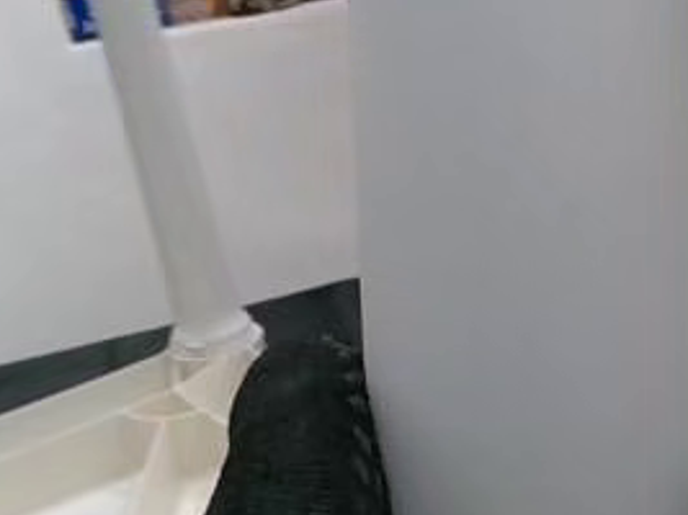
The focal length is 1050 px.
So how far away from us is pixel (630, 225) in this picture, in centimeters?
7.8
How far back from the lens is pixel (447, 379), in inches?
3.1
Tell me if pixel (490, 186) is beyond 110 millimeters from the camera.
No.
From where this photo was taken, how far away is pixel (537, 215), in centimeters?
7.7
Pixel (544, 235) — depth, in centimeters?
7.7
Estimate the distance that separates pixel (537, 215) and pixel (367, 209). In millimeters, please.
16
